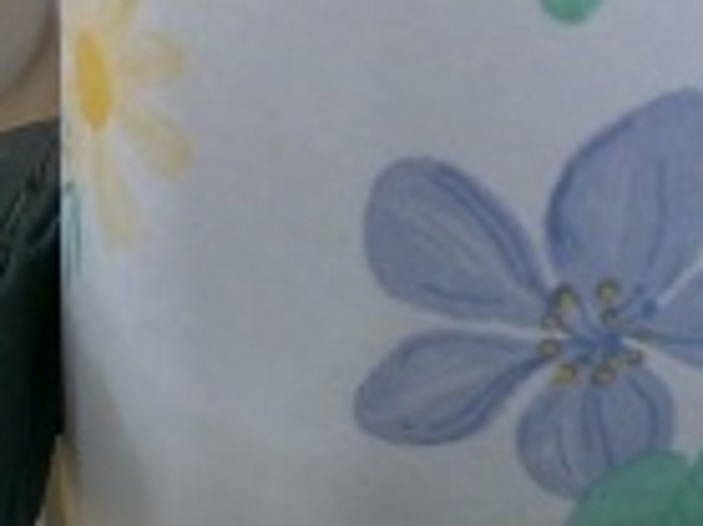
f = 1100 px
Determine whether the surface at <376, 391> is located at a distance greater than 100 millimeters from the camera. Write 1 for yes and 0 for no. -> 0
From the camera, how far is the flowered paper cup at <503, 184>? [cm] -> Roughly 5.9 centimeters.
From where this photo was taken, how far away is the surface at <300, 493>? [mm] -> Its depth is about 69 millimeters.
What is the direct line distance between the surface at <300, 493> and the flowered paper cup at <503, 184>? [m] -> Close to 0.024 meters.
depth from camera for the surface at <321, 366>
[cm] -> The camera is 6.5 centimeters from the surface at <321, 366>.
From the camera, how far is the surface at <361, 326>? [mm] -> Around 63 millimeters.
